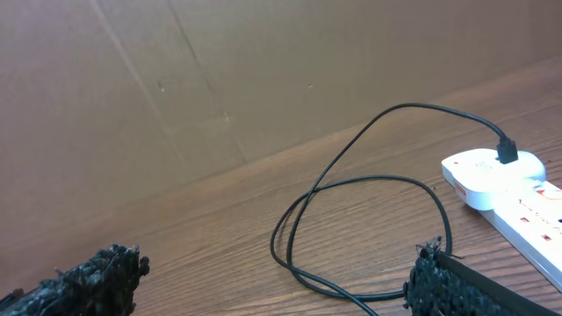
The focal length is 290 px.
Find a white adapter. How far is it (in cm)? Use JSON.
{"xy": [506, 190], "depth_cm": 25.6}
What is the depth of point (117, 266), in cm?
8.1
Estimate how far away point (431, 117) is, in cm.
51.1
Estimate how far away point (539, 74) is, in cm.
49.2
